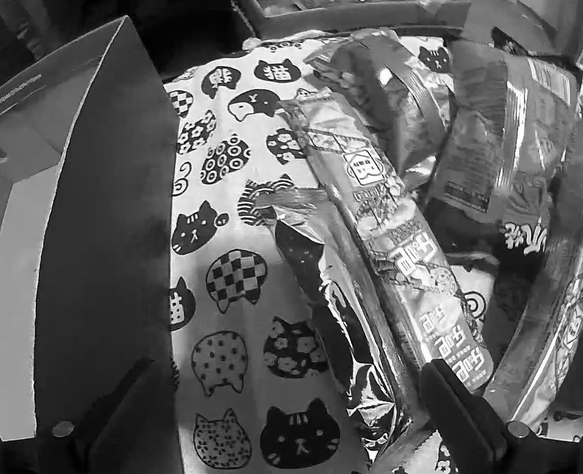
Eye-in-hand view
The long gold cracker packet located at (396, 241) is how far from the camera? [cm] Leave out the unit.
15.9
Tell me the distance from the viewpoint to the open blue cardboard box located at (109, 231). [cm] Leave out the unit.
13.0
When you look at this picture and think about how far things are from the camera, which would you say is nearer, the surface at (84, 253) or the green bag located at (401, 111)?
surface at (84, 253)
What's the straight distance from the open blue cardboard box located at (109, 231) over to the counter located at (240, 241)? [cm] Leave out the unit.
7.7
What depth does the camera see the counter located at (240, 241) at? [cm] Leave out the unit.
18.5
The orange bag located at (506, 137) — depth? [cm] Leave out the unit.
13.5
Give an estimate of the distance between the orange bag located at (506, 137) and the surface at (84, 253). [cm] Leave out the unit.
20.4
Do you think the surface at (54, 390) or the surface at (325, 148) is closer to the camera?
surface at (54, 390)
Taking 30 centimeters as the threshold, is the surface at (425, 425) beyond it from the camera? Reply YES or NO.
NO
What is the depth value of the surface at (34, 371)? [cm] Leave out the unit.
6.6
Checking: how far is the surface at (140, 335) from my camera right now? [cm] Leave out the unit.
14.3
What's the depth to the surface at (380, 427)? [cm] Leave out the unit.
12.4
